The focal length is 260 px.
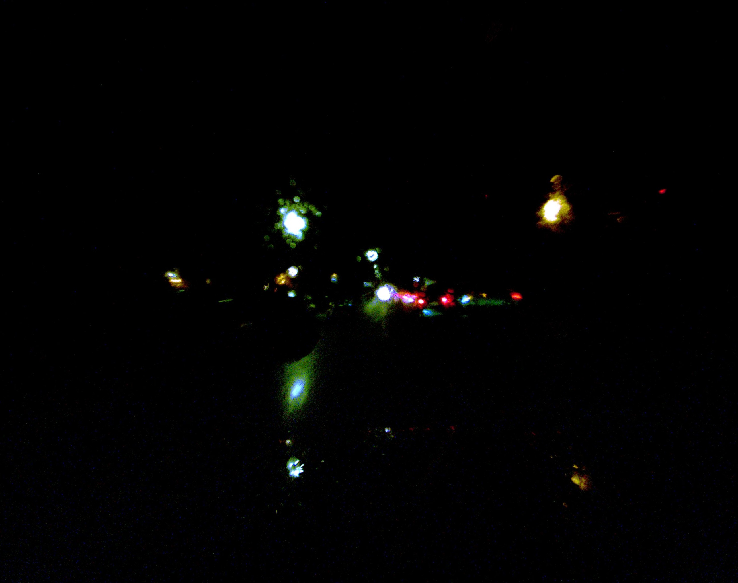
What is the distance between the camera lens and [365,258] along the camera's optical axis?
180 ft

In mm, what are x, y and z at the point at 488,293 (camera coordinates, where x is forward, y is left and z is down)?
(23387, -10685, -45)

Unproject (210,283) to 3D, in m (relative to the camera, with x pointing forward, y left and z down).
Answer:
(58.89, 36.33, -2.45)

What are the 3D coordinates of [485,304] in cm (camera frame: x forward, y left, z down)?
(2223, -982, 85)

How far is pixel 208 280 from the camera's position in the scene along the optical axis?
5901cm

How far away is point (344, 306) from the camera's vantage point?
24337 mm

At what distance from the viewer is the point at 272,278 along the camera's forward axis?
5742 cm

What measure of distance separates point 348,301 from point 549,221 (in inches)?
941

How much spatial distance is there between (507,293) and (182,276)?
215ft

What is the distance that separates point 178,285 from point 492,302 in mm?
65522

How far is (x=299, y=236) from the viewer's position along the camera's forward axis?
59.0 metres

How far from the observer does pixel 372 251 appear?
56314 millimetres

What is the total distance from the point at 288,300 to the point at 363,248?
48379 mm

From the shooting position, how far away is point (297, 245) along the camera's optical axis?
5656 cm

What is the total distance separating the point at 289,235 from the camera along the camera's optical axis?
5848cm

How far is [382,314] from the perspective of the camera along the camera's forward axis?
18.6m
